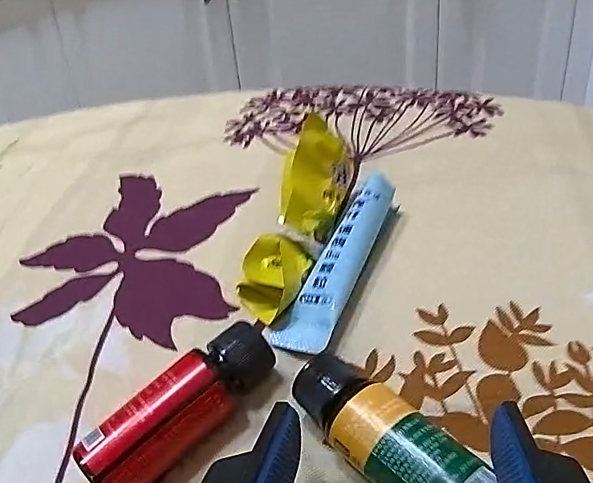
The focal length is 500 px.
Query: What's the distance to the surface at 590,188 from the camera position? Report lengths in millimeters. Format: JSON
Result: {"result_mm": 211}
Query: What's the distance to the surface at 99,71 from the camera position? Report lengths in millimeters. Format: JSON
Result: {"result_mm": 1086}
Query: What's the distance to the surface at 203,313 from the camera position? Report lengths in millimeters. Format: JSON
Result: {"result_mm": 189}
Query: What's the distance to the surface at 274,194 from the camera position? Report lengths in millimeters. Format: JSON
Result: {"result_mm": 244}
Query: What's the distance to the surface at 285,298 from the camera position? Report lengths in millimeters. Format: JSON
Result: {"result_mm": 175}
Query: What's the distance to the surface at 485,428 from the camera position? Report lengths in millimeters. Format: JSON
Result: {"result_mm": 131}
